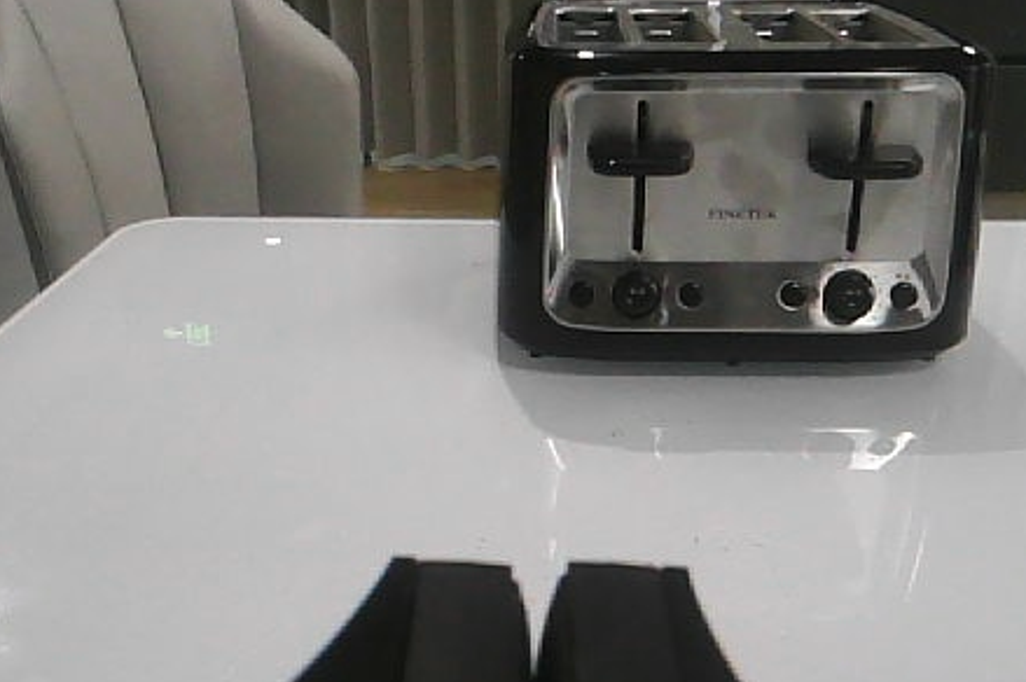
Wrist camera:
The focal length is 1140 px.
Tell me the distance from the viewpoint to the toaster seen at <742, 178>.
Its depth is about 60.5 cm.
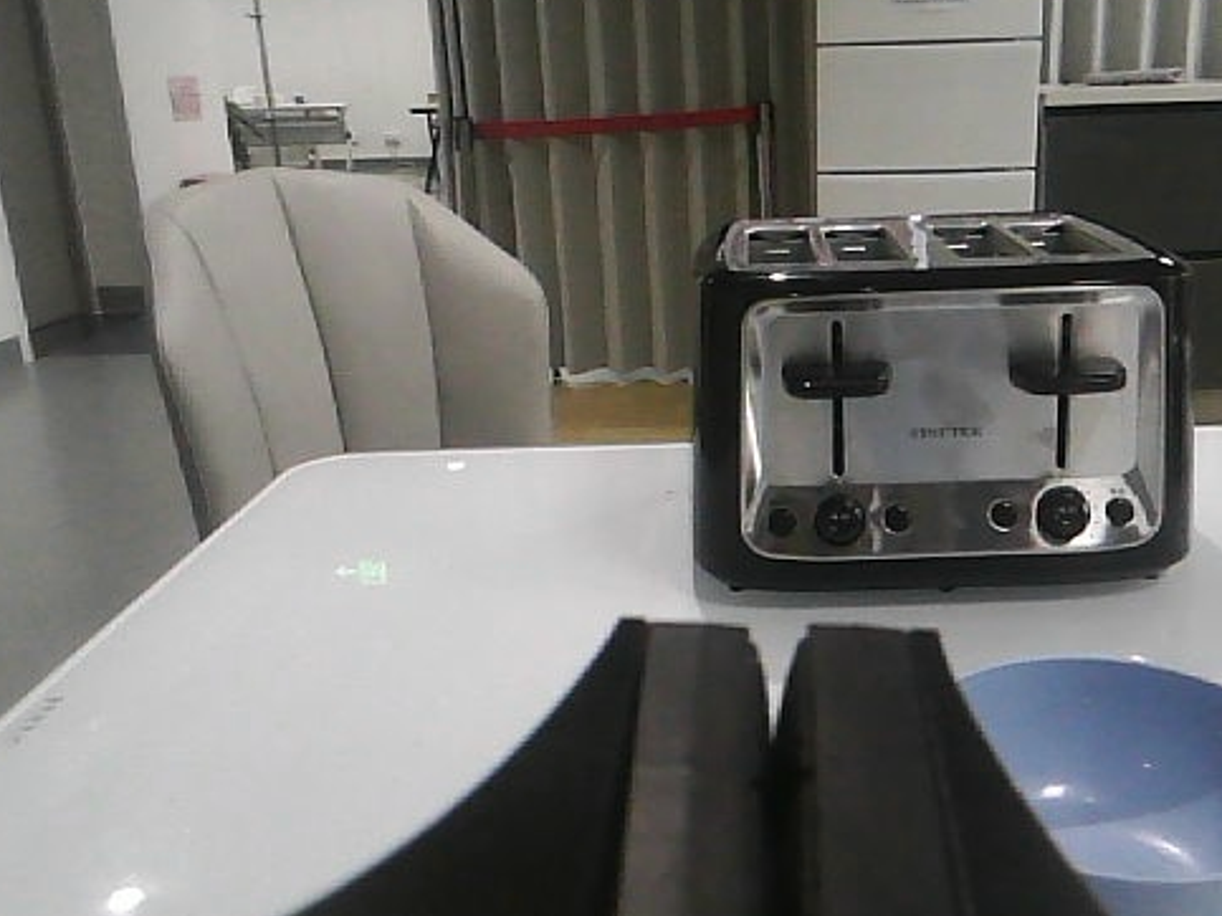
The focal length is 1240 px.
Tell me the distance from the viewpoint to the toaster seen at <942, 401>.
Its depth is about 62.9 cm.
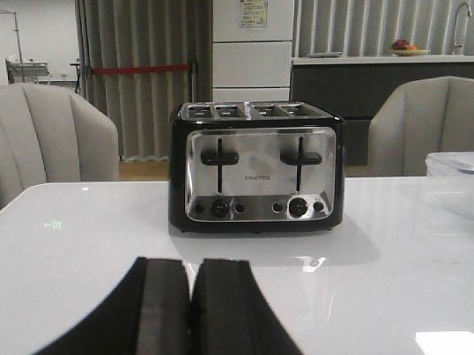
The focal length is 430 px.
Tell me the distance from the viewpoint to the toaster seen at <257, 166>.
Its depth is about 62.4 cm.
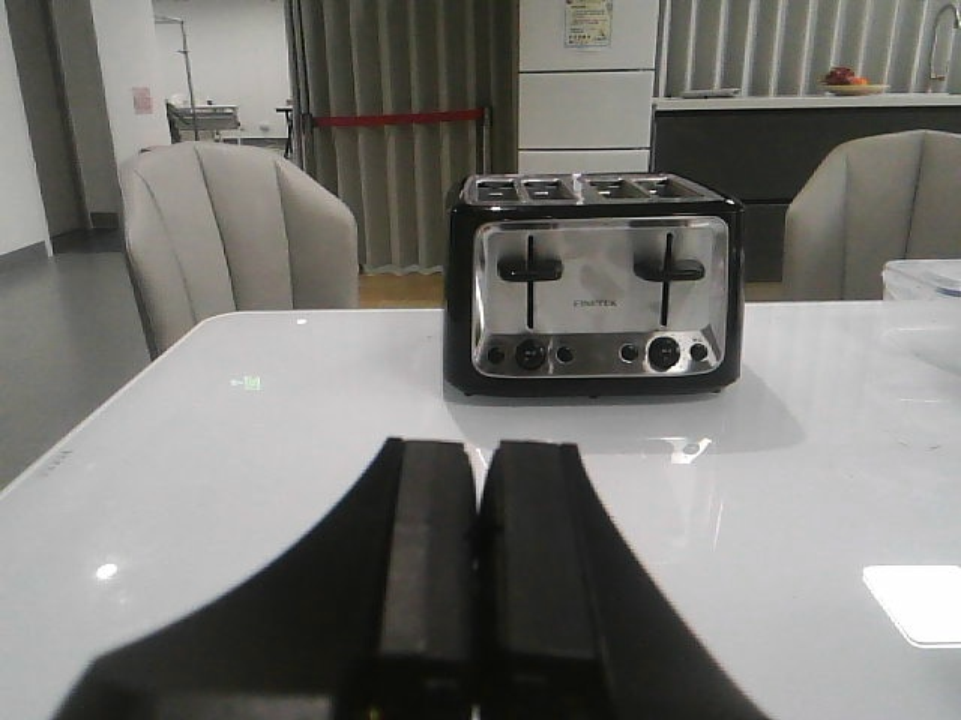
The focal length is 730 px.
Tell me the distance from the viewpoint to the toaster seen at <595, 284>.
Its depth is about 62.3 cm.
